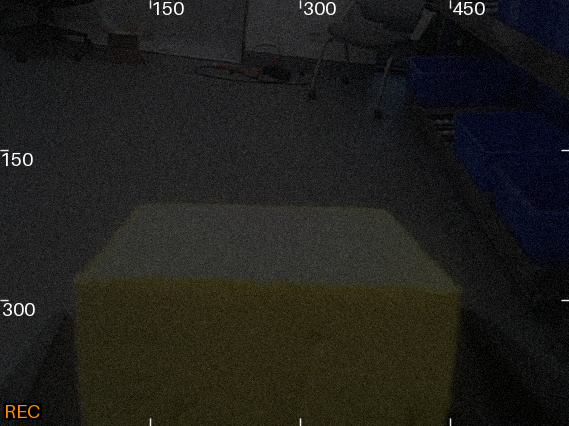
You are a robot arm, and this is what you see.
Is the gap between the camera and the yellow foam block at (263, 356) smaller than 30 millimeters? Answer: no
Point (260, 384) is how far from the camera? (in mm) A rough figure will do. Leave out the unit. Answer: 80
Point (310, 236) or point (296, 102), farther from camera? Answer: point (296, 102)
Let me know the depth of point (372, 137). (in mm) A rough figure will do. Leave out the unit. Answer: 2963
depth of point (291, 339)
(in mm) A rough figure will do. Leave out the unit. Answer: 79
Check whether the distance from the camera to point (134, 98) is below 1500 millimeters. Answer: no
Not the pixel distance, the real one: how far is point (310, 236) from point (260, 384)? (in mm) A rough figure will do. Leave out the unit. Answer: 24
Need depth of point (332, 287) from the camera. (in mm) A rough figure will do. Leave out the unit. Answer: 78
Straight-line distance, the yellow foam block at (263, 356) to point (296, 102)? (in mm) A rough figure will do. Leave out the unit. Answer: 3259
